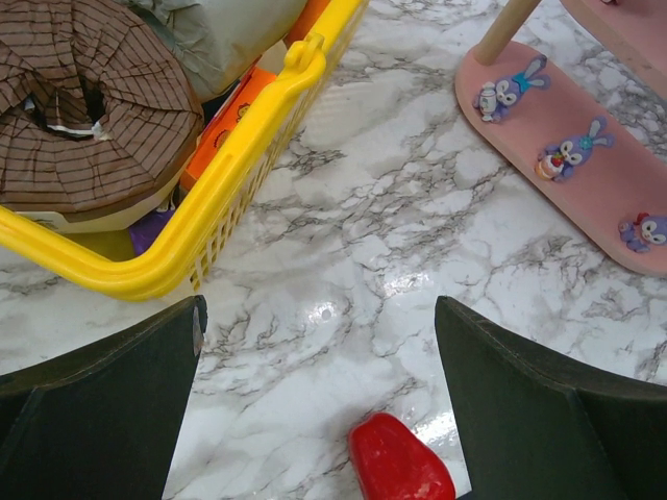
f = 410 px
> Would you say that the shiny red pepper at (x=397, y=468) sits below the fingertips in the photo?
yes
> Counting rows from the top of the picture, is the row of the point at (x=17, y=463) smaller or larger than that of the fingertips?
larger
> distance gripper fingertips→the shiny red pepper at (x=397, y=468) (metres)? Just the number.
0.24
